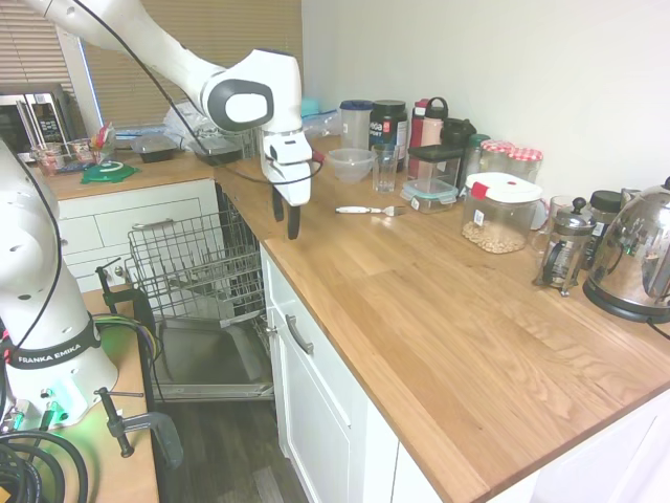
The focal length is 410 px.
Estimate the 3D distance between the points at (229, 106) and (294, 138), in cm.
13.3
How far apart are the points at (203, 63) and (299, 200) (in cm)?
29.9
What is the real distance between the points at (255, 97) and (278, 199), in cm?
26.0
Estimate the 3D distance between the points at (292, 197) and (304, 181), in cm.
3.5
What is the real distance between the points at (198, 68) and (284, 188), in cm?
25.8
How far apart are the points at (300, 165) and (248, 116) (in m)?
0.12
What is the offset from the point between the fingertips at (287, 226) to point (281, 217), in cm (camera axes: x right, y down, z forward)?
-1.7, -2.3, 2.8
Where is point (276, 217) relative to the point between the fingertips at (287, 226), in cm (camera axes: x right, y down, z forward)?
-2.6, -2.2, 2.3
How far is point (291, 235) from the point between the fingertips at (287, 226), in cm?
4.9
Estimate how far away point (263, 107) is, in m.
0.69
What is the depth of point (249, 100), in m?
0.67
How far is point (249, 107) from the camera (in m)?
0.68
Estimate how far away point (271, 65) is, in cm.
68.2
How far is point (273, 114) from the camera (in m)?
0.71
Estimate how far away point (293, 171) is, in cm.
73.0
